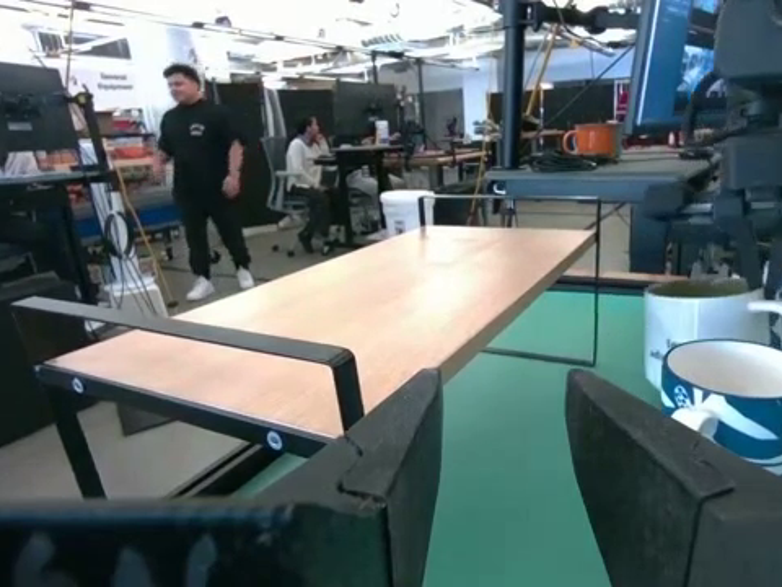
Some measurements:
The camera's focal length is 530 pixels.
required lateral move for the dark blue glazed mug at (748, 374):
right
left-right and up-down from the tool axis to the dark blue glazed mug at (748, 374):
right: 16.2 centimeters / down: 9.3 centimeters
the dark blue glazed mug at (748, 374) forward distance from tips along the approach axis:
18.2 centimeters
